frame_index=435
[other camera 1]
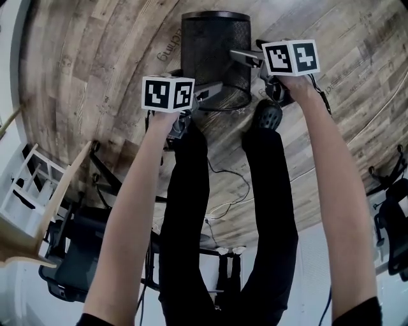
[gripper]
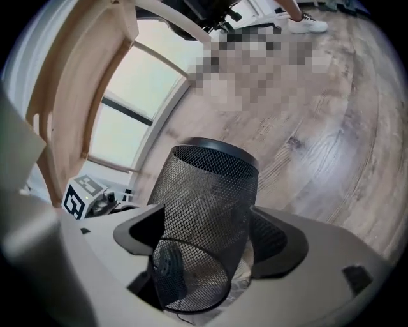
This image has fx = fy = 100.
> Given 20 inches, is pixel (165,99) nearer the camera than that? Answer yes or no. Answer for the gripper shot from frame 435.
no
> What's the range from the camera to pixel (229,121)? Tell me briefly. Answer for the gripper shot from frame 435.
13.6 inches or so.
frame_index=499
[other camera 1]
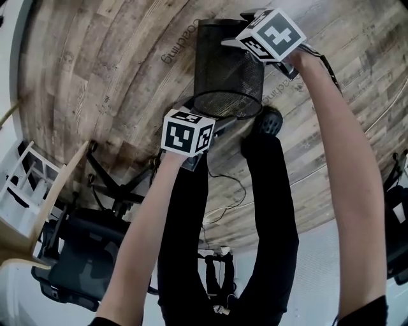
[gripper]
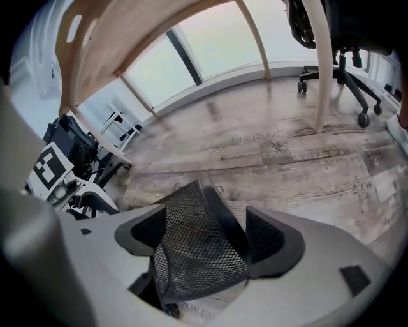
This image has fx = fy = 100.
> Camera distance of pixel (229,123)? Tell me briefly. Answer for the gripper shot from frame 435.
13.5 inches.
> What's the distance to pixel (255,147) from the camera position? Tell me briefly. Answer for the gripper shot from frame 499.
It's roughly 12.5 inches from the lens.
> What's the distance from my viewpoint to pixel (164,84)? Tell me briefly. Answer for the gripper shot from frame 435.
Around 37.7 inches.
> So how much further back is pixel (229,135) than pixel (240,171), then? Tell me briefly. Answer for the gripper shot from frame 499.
4.2 inches, approximately.
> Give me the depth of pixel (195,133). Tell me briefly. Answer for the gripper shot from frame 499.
About 20.5 inches.
